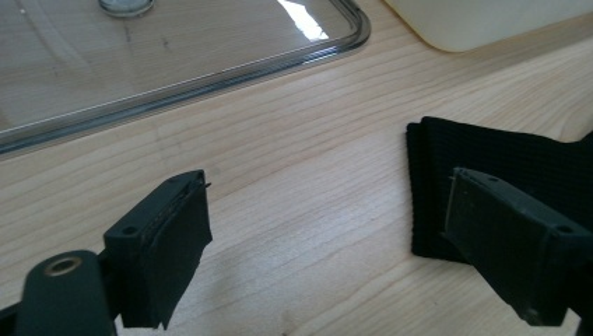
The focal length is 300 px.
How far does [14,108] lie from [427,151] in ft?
0.728

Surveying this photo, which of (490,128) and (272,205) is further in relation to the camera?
(490,128)

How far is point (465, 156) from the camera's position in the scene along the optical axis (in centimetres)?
16.4

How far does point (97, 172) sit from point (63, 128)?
3.5cm

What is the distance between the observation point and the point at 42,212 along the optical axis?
13.4cm

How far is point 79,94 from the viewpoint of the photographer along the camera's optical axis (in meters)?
0.168

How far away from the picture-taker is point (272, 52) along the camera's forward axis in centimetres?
19.9

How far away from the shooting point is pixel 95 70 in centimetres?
17.8

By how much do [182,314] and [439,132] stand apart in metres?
0.155

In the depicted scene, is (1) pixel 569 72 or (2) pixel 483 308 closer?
(2) pixel 483 308

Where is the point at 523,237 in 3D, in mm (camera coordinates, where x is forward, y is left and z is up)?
(69, -53, -16)

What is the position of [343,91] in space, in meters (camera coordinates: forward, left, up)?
(0.187, -0.030, 0.047)

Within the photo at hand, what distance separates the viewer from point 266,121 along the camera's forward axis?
0.559 feet

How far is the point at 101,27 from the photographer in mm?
197

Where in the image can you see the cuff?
[491,149]

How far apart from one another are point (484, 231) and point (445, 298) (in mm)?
63

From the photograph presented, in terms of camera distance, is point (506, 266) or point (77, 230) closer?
point (506, 266)

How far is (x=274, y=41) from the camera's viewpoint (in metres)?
0.205
